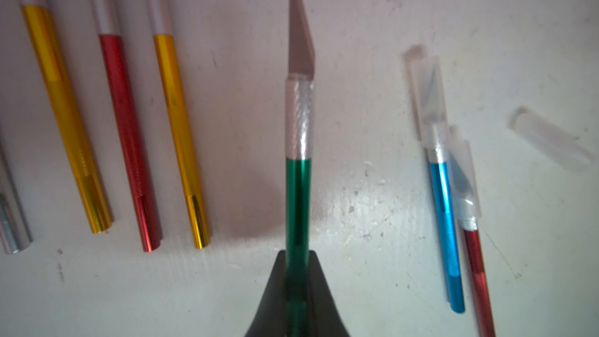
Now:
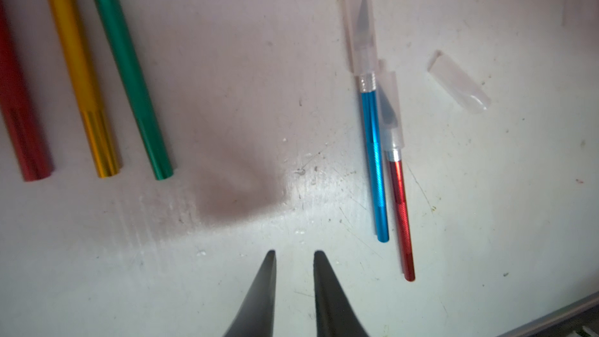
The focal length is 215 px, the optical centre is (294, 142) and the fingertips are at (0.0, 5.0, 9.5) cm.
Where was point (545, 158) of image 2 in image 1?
out of view
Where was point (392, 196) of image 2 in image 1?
[467, 264]
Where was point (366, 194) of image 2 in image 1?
[436, 259]
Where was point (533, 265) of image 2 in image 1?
out of view
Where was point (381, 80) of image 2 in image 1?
[453, 149]
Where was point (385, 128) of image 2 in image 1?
[459, 197]
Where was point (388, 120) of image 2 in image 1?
[462, 190]
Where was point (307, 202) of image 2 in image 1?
[373, 267]
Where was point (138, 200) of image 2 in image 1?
[222, 263]
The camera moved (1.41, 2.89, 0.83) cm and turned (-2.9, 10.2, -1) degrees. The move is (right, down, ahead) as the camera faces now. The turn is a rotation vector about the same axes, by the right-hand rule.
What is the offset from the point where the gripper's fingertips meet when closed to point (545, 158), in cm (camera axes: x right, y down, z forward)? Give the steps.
In image 1: out of view, so can't triangulate
Depth ≈ 17.0 cm
Right of the camera = (x − centre x) × depth / focal length = (545 − 294) × 17.0 / 215 = 19.8 cm
Down from the camera = (y − centre y) × depth / focal length = (158 − 142) × 17.0 / 215 = 1.3 cm
From the fingertips = (right, down, depth) − fingertips = (19.8, 1.3, 17.0) − (0.0, 5.0, 9.5) = (19.8, -3.7, 7.5) cm
If I closed now, would that point be between the fingertips? no
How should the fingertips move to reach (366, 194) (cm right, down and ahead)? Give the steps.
In image 1: (436, 259)
Lens distortion: small
With the camera's turn undone = (436, 259) rotated by (2.9, -10.2, 1) degrees = (382, 237)
Parallax in y = 237 − 194 = 43 px
Pixels from centre = 237 − 142 = 95 px
Depth = (focal length × move down − pixels from centre × move ahead) / parallax = (215 × 2.89 − 95 × 0.83) / 43 = (621.35 − 78.85) / 43 = 542.5 / 43 = 12.6 cm
Right of the camera ≈ 4.2 cm
Down from the camera ≈ 2.8 cm
From the fingertips = (right, down, depth) − fingertips = (4.2, 2.8, 12.6) − (0.0, 5.0, 9.5) = (4.2, -2.2, 3.1) cm
If I closed now, would that point be between the fingertips? no
